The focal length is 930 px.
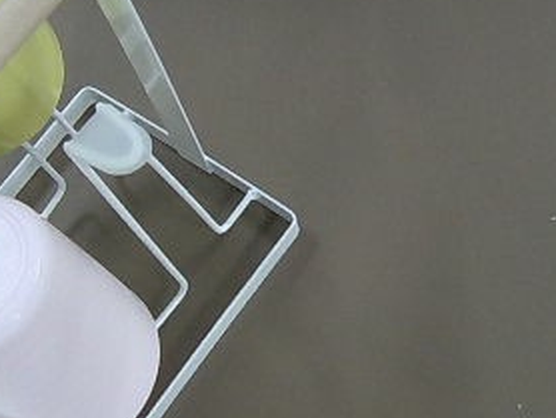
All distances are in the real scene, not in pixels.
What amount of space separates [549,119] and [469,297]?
0.332ft

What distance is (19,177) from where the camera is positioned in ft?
1.524

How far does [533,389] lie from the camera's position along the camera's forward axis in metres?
0.406

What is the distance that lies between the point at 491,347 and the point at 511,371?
0.046 ft

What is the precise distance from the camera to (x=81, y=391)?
30.7 cm

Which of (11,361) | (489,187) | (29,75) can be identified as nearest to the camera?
(11,361)

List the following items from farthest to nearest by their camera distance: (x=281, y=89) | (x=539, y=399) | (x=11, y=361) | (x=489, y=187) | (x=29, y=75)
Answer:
(x=281, y=89)
(x=489, y=187)
(x=539, y=399)
(x=29, y=75)
(x=11, y=361)

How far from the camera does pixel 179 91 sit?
0.483 meters

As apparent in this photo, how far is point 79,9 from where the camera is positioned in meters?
0.509

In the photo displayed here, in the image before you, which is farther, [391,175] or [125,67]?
[125,67]

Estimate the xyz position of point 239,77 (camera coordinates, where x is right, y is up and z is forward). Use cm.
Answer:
(-1.9, 6.7, 48.2)

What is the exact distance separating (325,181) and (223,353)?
9.7 centimetres

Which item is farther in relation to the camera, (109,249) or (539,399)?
(109,249)

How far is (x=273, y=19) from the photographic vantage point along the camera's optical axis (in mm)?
493

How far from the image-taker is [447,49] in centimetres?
47.6

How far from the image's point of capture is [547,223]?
43.5 centimetres

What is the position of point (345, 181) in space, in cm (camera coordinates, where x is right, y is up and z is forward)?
(3.3, 1.4, 45.4)

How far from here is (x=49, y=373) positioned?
0.963 feet

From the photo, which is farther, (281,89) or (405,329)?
(281,89)

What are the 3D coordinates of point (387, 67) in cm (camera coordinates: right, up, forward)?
(5.6, 7.2, 47.6)

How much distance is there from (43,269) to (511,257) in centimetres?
23.2

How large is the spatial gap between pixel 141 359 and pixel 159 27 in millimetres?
222

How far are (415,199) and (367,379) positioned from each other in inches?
3.59
